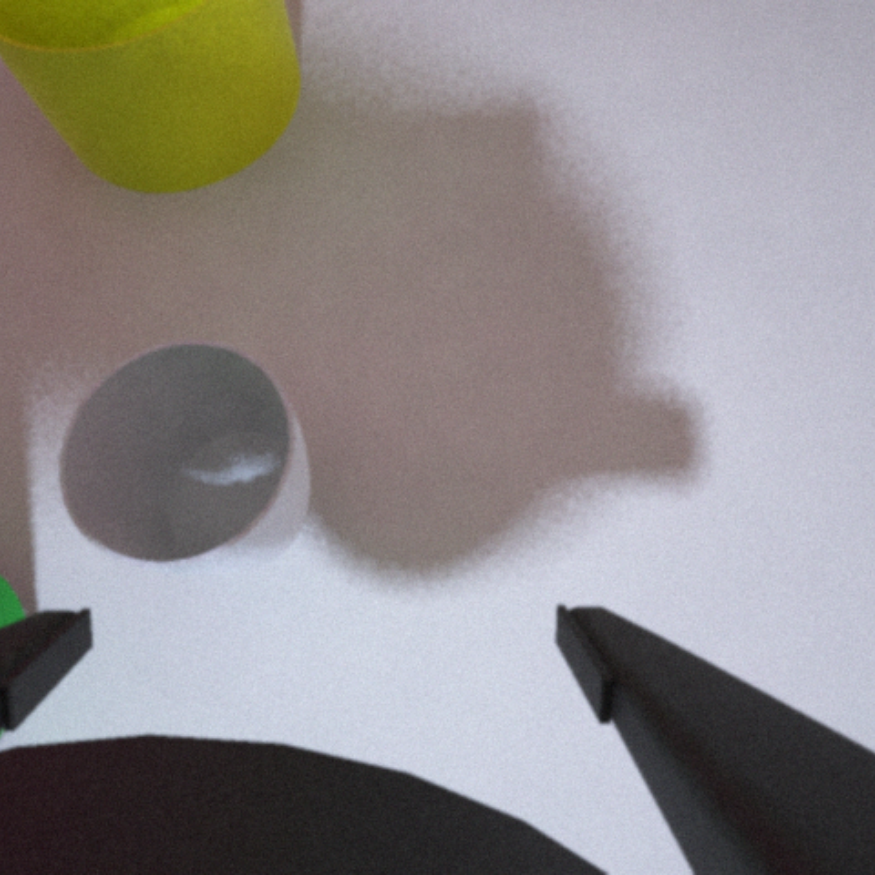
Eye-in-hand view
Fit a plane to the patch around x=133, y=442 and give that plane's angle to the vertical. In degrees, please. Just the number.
9

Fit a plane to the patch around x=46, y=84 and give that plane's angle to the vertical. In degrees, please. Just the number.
1

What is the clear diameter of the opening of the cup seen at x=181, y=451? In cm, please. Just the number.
5.3

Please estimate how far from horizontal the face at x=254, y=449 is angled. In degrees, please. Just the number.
0

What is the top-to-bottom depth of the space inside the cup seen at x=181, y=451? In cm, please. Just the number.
4.4

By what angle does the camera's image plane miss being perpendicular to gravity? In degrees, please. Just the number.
21

